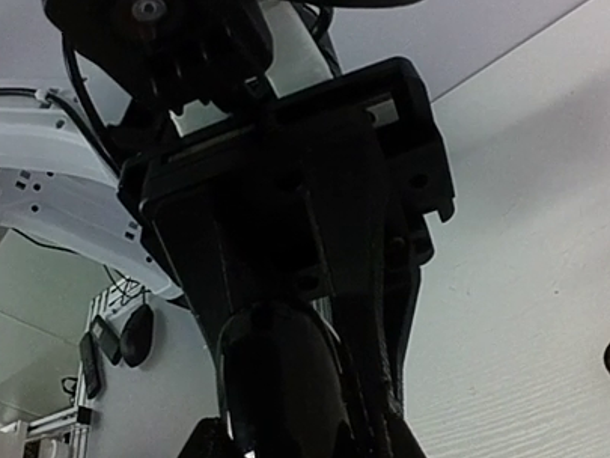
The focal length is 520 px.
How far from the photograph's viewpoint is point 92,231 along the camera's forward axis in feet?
1.422

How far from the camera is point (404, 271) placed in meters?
0.157

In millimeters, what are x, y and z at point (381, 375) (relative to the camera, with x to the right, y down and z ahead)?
(16, 31, 106)

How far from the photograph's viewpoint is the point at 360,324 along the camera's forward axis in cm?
11.3

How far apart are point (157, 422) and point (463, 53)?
2.015ft

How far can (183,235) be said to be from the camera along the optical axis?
13.9cm

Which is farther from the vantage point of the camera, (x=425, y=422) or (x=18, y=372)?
(x=18, y=372)

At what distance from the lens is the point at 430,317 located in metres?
0.462

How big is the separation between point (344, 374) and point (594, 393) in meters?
0.319

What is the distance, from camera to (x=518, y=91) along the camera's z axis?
0.496 metres

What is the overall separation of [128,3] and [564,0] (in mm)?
536

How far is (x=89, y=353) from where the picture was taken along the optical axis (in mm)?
876

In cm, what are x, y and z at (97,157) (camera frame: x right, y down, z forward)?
(-12.3, -4.1, 28.8)

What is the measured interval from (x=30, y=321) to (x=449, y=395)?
169.5 centimetres

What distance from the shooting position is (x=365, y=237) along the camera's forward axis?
0.123 m

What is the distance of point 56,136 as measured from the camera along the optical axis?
29.1 cm

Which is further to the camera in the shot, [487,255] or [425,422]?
[487,255]

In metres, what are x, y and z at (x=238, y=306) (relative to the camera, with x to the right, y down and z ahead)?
(-0.016, 0.019, 0.127)

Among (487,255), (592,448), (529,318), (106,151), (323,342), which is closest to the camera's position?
(323,342)

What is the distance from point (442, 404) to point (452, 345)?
52mm

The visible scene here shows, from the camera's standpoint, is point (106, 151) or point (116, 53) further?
point (106, 151)

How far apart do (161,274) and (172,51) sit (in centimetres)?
38.4

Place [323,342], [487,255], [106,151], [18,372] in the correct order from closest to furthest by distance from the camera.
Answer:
[323,342], [106,151], [487,255], [18,372]
